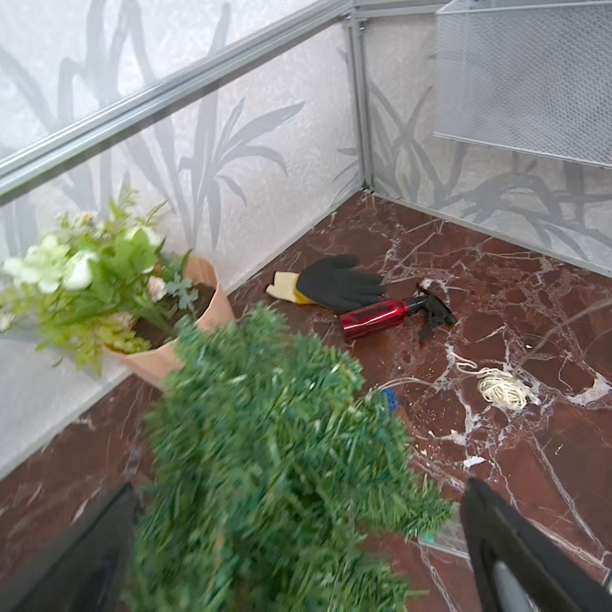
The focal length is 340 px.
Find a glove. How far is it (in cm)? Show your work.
Location: (328, 285)
Endpoints: (280, 298), (376, 274)
Apparent span = sqrt((376 - 280)^2 + (298 - 274)^2) = 99 px
True span ≈ 20.3 cm
Depth = focal length * true span / apparent span = 340 * 20.3 / 99 = 69.7 cm
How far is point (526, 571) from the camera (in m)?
0.069
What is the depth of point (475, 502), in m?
0.089
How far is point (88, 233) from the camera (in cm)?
44.4
